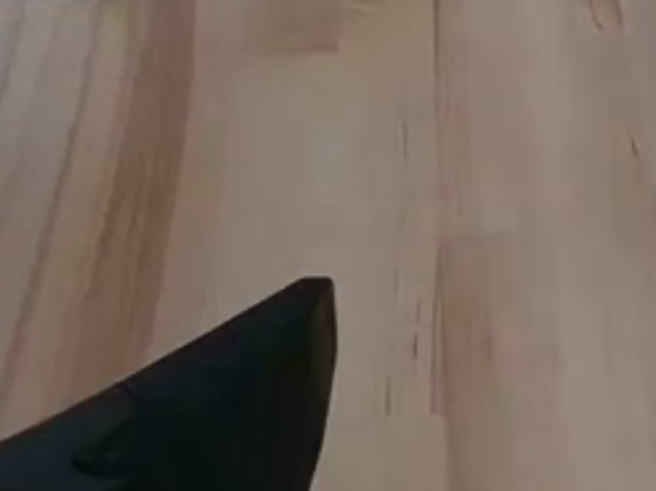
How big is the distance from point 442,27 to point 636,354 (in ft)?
0.608

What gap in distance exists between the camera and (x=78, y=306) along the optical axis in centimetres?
36.6

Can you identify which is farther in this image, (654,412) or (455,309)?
(455,309)

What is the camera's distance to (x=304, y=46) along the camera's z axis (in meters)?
0.415

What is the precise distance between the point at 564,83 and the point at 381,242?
0.115m

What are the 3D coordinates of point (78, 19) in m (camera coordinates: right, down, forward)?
(-0.118, -0.110, 0.446)

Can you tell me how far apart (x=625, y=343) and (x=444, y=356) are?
0.069m

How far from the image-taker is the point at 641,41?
38.5 cm

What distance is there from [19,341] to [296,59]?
0.165 meters

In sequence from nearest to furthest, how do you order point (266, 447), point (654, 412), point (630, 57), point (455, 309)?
1. point (266, 447)
2. point (654, 412)
3. point (455, 309)
4. point (630, 57)

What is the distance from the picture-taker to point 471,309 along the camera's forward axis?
33.4 centimetres

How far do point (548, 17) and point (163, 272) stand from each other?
0.211 m

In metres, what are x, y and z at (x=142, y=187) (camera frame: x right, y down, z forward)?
(-0.076, -0.026, 0.390)

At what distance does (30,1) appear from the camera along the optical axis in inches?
17.99

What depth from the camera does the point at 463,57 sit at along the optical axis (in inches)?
15.64

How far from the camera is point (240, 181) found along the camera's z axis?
1.254 ft

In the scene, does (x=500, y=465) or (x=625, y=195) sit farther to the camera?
(x=625, y=195)

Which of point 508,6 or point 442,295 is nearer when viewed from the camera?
point 442,295

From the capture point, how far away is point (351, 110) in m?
0.392

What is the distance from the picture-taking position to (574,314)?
325 millimetres

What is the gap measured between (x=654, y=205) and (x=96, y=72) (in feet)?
0.861

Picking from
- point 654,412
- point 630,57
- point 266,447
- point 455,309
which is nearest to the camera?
point 266,447

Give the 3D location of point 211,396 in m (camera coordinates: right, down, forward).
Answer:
(-0.009, 0.012, 0.076)
